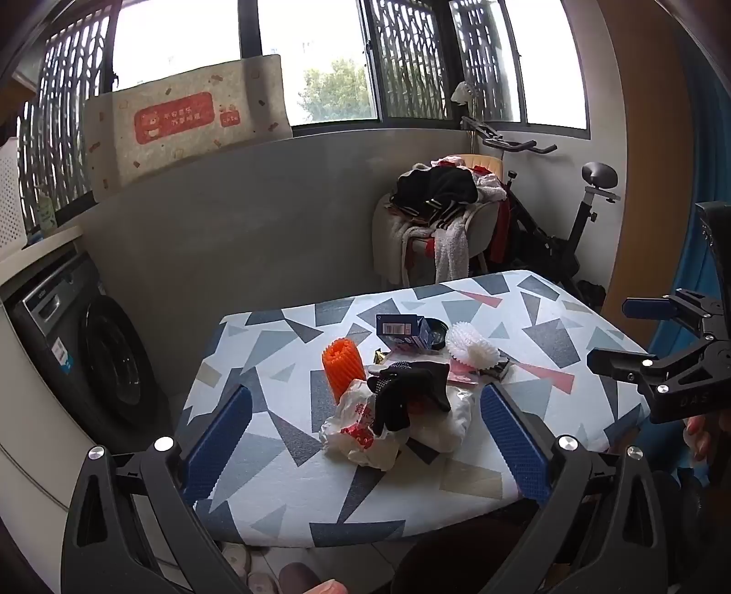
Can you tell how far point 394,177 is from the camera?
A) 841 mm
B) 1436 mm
B

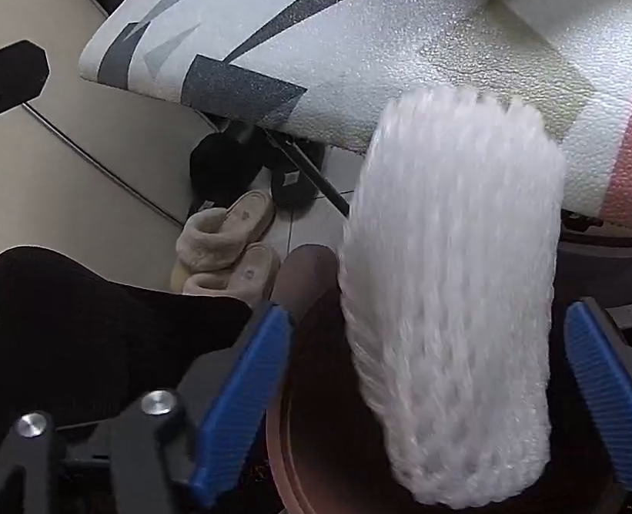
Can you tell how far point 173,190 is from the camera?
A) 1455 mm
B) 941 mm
B

